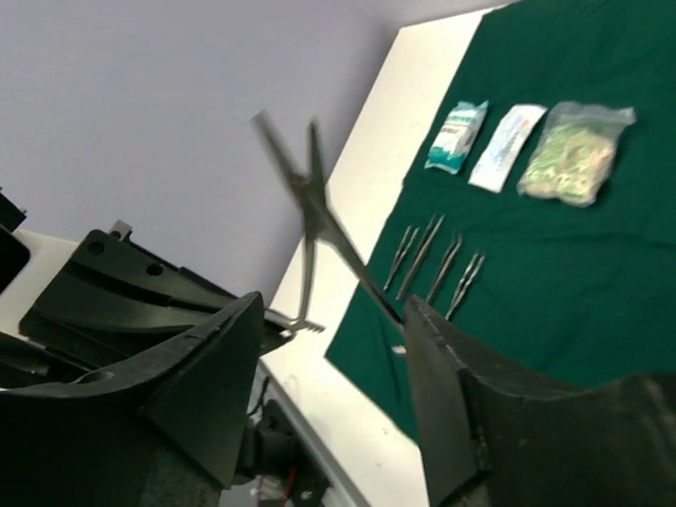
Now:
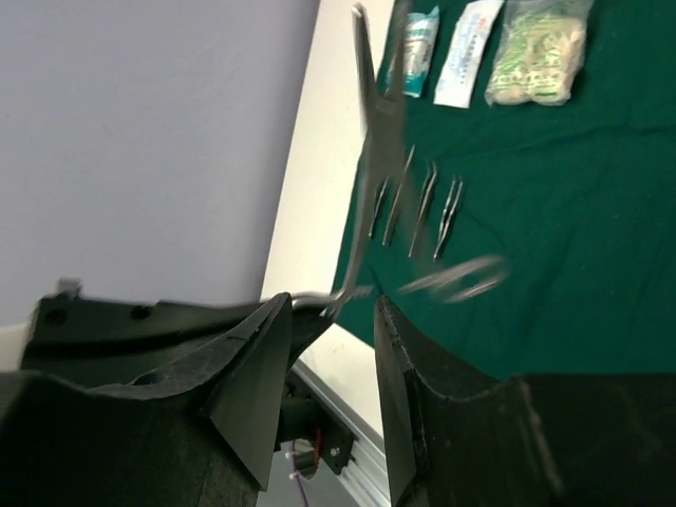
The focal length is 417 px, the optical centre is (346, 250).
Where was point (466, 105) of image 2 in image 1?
[498, 190]
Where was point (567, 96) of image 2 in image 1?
[591, 201]
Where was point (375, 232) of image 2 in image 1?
[391, 287]
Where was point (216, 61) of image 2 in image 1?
[275, 103]
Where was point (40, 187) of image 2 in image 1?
[89, 178]
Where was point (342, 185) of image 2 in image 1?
[367, 237]
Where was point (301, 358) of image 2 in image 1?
[286, 391]
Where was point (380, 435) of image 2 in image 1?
[357, 486]
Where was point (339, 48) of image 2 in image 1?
[388, 116]
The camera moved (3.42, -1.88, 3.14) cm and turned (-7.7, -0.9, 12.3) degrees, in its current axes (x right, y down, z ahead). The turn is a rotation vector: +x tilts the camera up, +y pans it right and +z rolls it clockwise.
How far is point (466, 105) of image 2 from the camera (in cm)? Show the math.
In image 1: (498, 190)
Lens distortion: small
Corrected for the turn = (498, 190) rotated by (7.7, 0.9, -12.3) degrees = (488, 98)
Parallax in x = 488 − 466 = 22 px
Pixels from centre = 488 − 346 = 142 px
Depth = (focal length × move right − pixels from centre × move ahead) ÷ parallax = (417 × 3.42 − 142 × 3.14) ÷ 22 = (1426.14 − 445.88) ÷ 22 = 980.26 ÷ 22 = 44.6 cm
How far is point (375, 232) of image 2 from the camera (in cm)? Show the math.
In image 1: (391, 287)
Lens distortion: small
Corrected for the turn = (391, 287) rotated by (7.7, 0.9, -12.3) degrees = (398, 220)
Parallax in x = 398 − 375 = 23 px
Pixels from centre = 398 − 346 = 52 px
Depth = (focal length × move right − pixels from centre × move ahead) ÷ parallax = (417 × 3.42 − 52 × 3.14) ÷ 23 = (1426.14 − 163.28) ÷ 23 = 1262.86 ÷ 23 = 54.9 cm
